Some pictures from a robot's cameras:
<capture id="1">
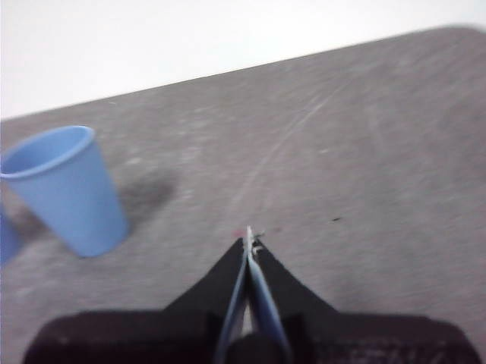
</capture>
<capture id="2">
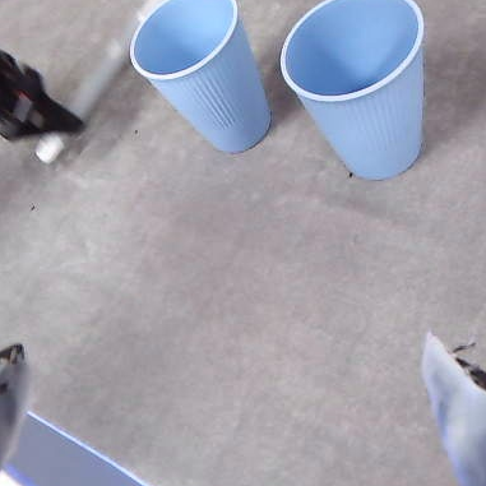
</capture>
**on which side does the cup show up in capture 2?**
right

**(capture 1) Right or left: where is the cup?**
left

